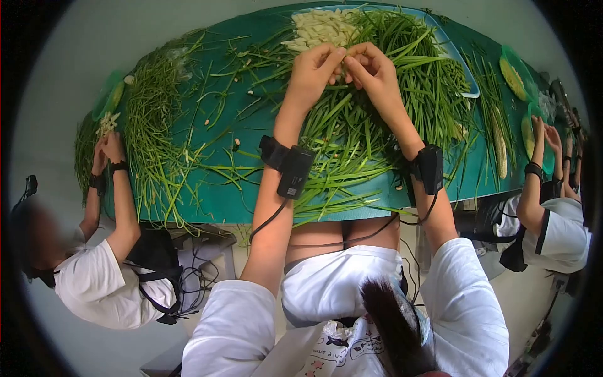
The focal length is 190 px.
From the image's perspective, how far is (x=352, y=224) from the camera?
537mm

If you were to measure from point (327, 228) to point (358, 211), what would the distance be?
189mm

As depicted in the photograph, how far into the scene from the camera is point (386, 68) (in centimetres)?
21.1

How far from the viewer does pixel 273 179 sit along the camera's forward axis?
0.912 ft

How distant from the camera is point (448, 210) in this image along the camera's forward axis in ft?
0.888

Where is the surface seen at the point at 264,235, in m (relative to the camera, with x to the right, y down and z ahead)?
(-0.058, 0.078, 0.286)

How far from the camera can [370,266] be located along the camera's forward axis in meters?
0.408

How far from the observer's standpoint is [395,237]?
0.452m

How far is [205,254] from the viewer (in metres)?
0.827

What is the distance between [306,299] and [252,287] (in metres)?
0.226

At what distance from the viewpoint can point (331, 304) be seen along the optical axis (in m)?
0.352

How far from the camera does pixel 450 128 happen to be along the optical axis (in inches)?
11.13

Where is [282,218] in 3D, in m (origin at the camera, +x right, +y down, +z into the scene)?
(-0.031, 0.053, 0.295)

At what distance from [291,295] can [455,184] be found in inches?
17.48

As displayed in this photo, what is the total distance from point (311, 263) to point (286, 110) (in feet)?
1.171

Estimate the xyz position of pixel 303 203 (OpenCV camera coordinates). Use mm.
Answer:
(2, 34, 336)

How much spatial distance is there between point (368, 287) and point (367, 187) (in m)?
0.175
